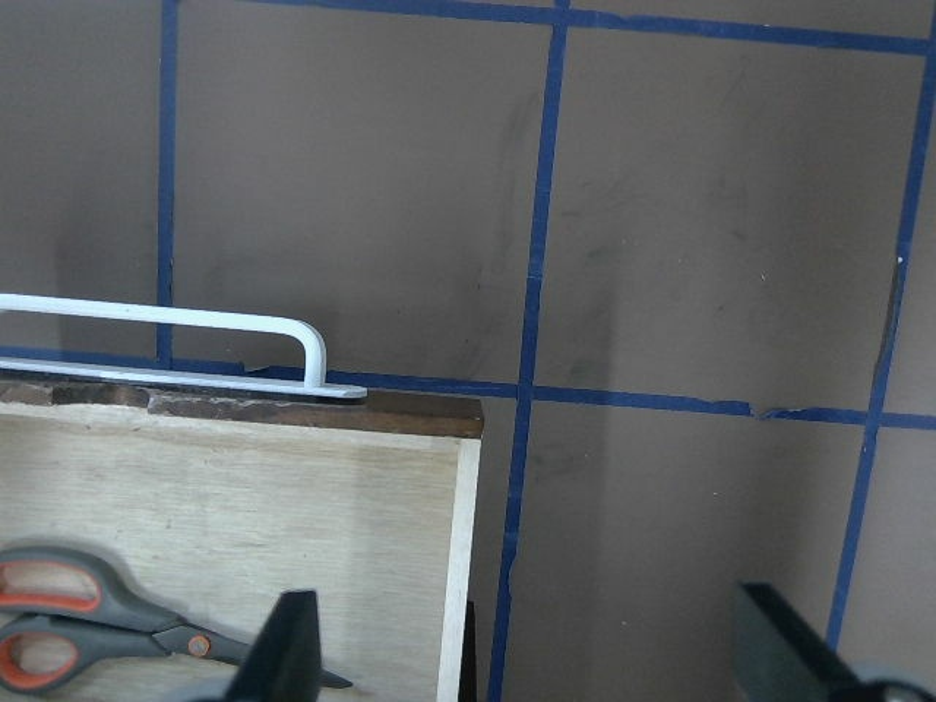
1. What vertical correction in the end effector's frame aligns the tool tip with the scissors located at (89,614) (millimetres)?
Move the gripper 93 mm down.
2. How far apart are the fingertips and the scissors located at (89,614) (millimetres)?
I'd put it at 287 mm.
